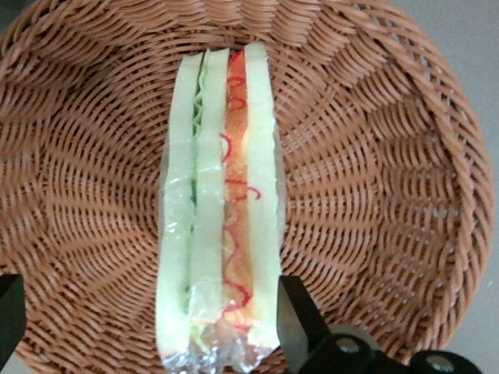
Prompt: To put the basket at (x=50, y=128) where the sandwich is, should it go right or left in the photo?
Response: right

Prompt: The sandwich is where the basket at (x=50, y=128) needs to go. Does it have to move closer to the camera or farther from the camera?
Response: closer

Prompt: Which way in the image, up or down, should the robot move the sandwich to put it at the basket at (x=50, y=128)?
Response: up

